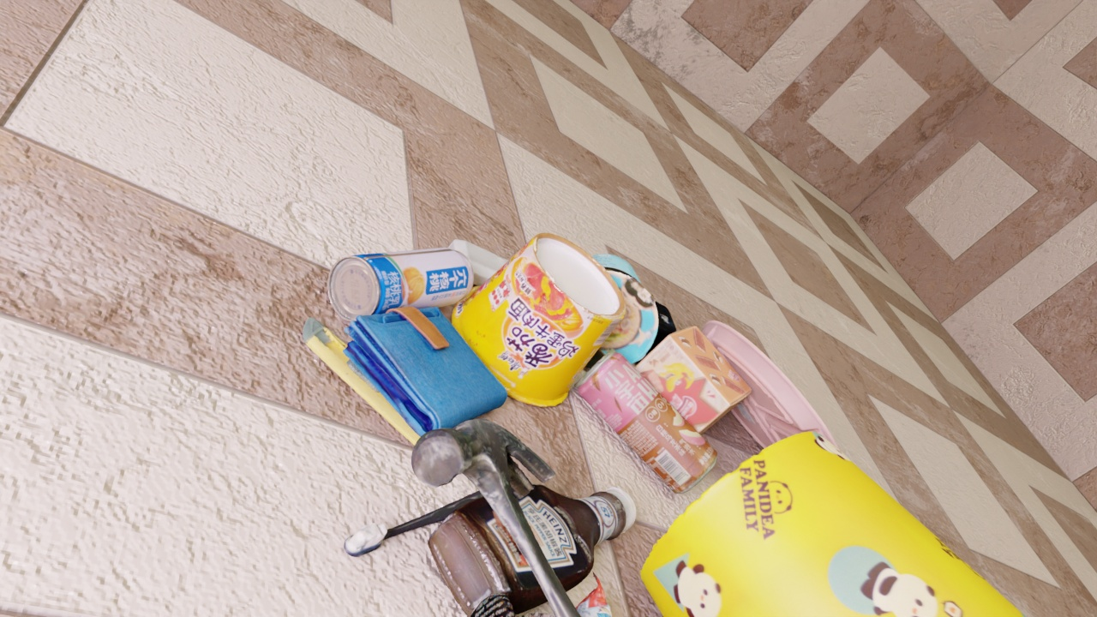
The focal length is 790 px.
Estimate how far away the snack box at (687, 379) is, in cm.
82.4
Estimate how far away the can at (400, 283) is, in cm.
66.8
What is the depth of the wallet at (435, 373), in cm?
61.1
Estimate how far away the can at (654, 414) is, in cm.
76.6
